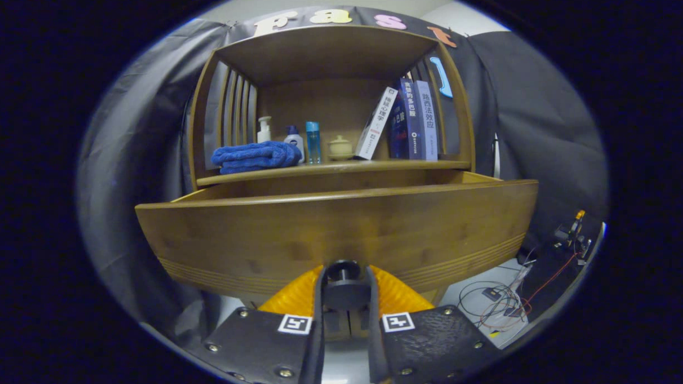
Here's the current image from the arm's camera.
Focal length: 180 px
(1) Determine whether the folded blue towel located at (255, 156) is positioned at a distance of less than 30 inches from the camera. Answer yes or no.
Solution: Yes.
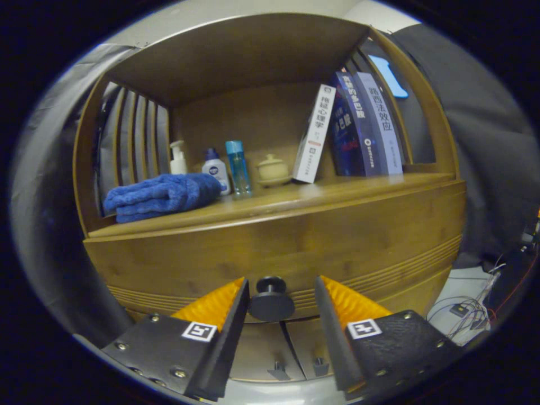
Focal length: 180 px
(2) Determine whether the drawer located at (279, 247) is positioned at a distance of less than 2.5 inches from the camera. Answer yes or no.
Solution: No.
